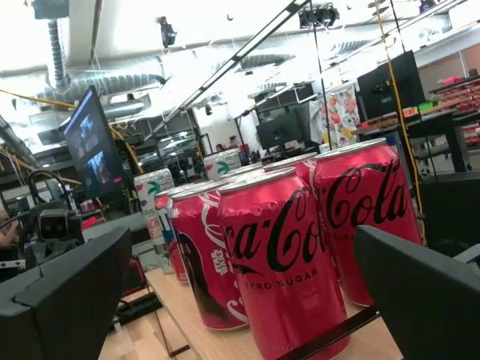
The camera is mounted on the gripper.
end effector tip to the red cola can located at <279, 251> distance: 90 millimeters.
